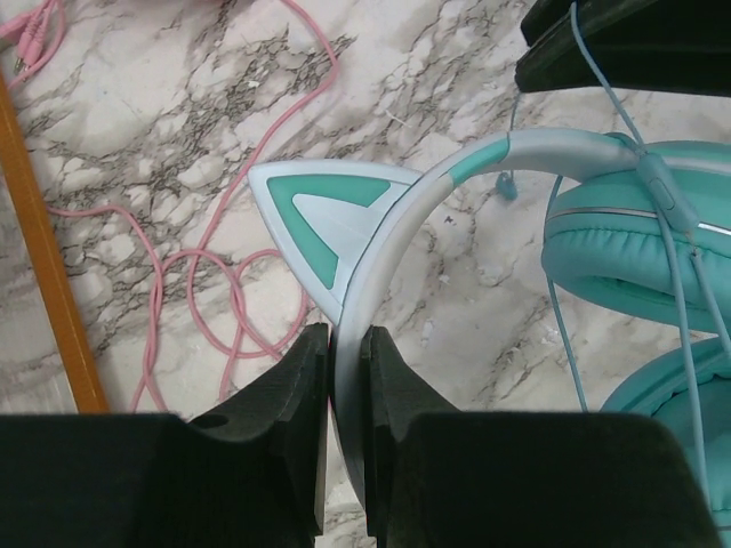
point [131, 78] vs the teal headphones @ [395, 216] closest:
teal headphones @ [395, 216]
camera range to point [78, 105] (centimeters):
37.2
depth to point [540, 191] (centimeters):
35.4
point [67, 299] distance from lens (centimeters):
33.9
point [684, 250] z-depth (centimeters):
12.6
